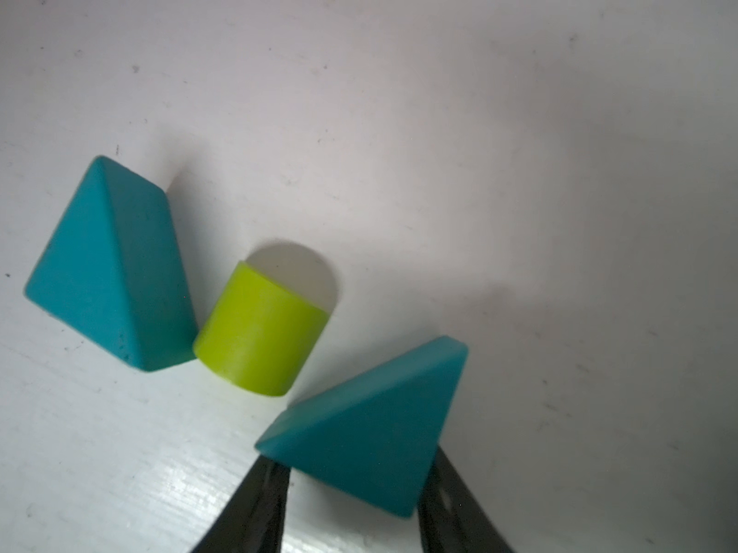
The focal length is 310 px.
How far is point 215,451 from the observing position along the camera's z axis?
10.2 cm

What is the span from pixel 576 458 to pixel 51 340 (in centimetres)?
18.0

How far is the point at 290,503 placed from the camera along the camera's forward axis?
0.101 metres

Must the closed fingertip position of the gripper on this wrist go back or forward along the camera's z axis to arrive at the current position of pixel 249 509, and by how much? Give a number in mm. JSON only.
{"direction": "back", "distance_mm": 30}

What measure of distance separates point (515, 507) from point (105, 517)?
134 mm

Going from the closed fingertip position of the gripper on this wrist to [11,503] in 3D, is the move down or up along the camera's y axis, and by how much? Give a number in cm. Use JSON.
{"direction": "down", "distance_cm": 2.2}

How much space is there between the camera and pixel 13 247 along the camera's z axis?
0.105 metres

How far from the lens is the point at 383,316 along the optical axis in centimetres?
10.5

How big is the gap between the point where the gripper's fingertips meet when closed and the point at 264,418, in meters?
0.032

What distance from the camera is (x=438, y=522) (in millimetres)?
73

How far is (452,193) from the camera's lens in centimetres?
10.9

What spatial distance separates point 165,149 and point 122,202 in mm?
33

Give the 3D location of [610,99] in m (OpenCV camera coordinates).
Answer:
(0.084, -0.057, 0.113)

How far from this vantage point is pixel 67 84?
0.362 ft

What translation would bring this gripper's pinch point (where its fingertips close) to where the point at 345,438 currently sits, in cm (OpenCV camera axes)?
(-0.1, -1.3, -2.0)

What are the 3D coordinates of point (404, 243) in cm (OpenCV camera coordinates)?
(1.2, -1.1, 10.7)

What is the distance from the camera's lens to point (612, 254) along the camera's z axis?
4.25 inches

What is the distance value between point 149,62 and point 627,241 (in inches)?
7.08

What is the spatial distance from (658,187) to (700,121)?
2.7 centimetres

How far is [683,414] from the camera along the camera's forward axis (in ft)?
0.342

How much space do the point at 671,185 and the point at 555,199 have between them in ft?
0.126

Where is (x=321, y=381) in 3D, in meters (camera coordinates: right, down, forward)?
(-0.016, 0.033, 0.104)
